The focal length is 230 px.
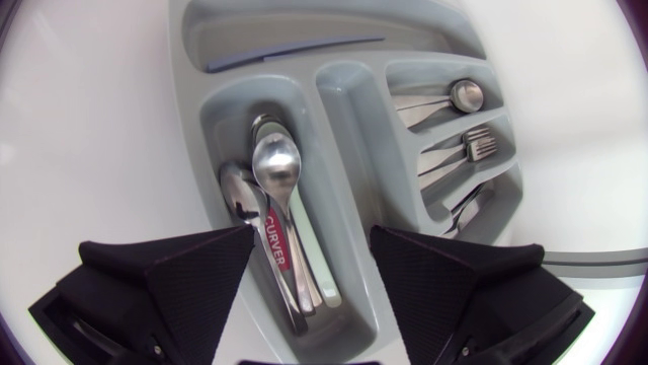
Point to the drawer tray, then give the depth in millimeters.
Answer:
(204, 51), 136 millimeters

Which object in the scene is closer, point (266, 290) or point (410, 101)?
point (266, 290)

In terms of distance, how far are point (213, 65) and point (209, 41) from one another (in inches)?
1.05

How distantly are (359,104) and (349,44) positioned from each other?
3.24 inches

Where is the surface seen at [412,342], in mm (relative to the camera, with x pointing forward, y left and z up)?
(63, -37, -64)

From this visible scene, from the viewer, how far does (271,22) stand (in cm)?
15.9

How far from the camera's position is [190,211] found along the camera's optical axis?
12.8 centimetres

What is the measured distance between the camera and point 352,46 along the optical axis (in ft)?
0.628

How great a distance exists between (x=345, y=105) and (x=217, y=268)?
132 mm

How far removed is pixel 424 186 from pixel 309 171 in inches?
5.08

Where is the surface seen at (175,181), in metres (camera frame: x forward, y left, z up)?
(0.126, 0.087, -0.007)

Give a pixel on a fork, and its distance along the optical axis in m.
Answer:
(476, 147), 0.241 m

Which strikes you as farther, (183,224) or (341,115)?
(341,115)

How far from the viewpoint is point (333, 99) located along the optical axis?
6.23 inches

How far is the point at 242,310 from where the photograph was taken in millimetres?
132

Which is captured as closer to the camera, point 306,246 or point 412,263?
point 412,263

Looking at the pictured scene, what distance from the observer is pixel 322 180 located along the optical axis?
0.417ft

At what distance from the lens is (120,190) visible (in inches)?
4.28

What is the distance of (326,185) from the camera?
12.6 cm
